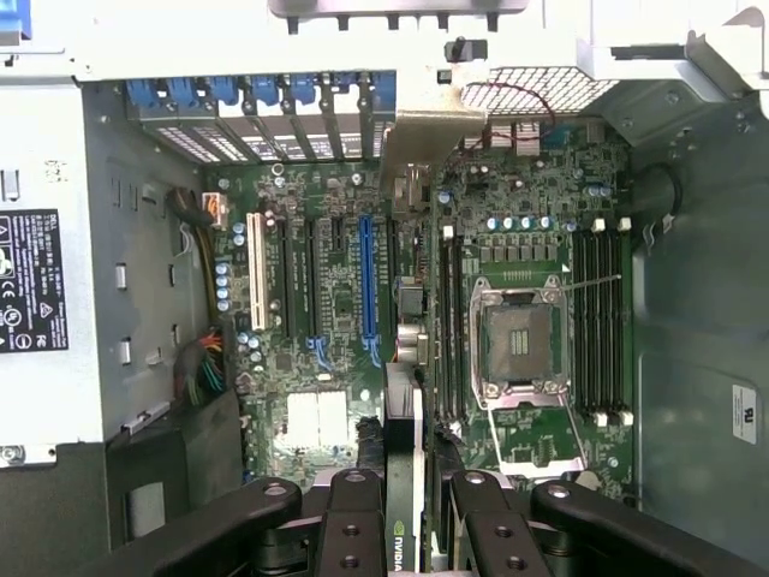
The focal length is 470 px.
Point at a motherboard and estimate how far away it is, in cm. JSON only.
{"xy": [489, 283], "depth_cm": 36.4}
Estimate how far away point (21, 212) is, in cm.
21.1
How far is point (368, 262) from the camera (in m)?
0.36
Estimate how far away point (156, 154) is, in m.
0.28
